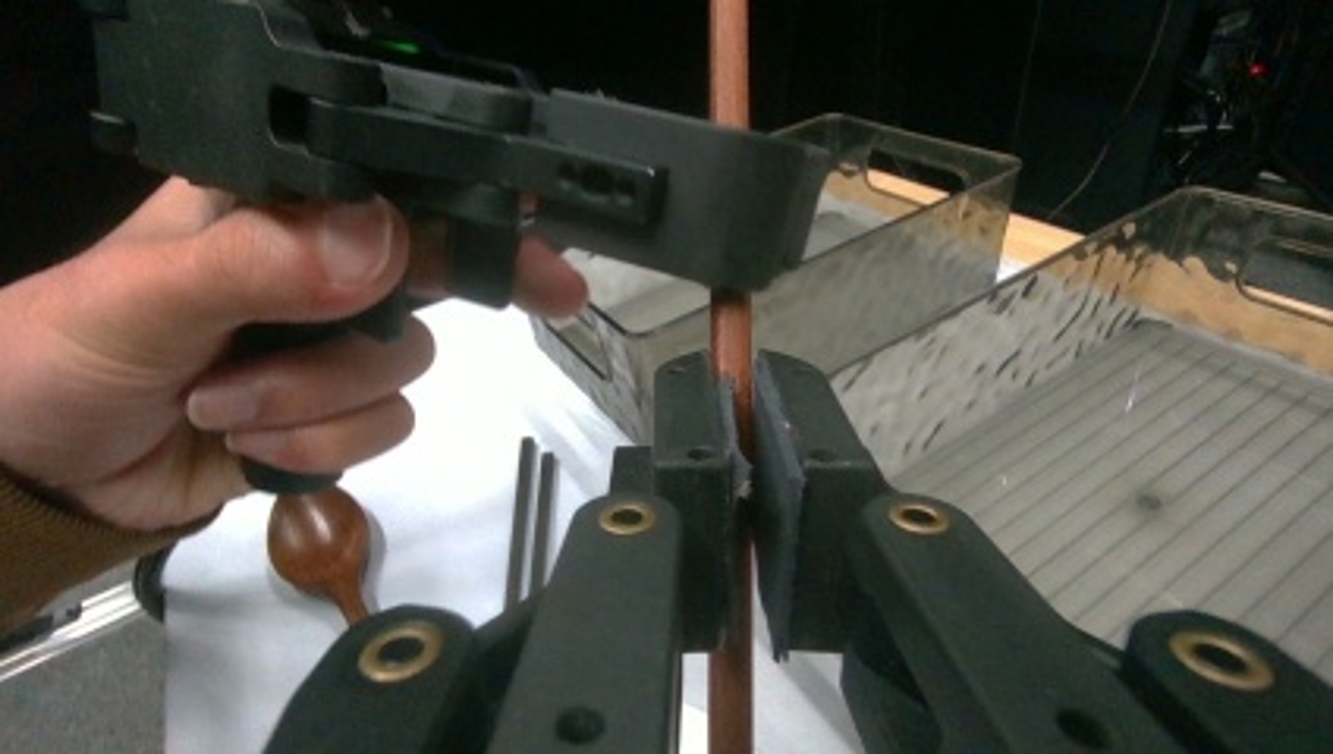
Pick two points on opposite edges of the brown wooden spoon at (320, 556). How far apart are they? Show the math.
Physical size: about 4.1 cm
Endpoints: (271, 556), (366, 556)
Size in the image = 366 - 271 = 95 px
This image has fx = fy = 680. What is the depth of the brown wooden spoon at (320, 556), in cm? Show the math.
Distance from the camera = focal length * physical size / size in the image = 680 * 4.1 / 95 = 29.3 cm
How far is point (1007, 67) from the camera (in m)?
1.308
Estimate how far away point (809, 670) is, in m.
0.239
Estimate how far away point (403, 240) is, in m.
0.133
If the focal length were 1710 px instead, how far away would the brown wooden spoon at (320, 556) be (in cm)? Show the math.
Distance from the camera = focal length * physical size / size in the image = 1710 * 4.1 / 95 = 73.8 cm
